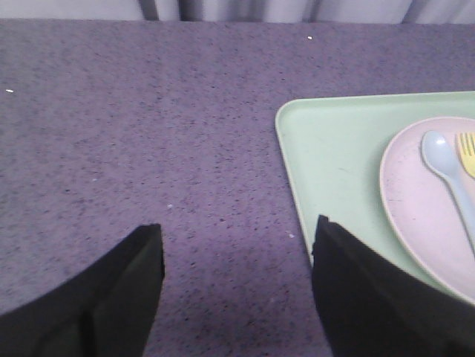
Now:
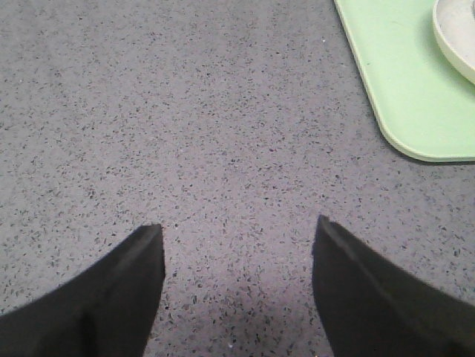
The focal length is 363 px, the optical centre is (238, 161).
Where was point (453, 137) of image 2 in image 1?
hidden
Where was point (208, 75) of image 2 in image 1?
hidden
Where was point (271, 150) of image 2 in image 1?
out of view
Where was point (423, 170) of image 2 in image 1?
out of view
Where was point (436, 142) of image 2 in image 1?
hidden
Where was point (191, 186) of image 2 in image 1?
out of view
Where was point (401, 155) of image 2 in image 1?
out of view
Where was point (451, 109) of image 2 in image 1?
hidden
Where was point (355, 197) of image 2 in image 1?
out of view
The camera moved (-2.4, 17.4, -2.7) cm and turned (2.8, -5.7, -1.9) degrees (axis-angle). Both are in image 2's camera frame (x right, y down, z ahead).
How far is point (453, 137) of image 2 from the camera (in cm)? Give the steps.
Same point in image 1: hidden, so can't triangulate
Depth by eye ≈ 29.6 cm
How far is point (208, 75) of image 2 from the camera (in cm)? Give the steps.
Same point in image 1: hidden, so can't triangulate
Depth by eye ≈ 33.3 cm
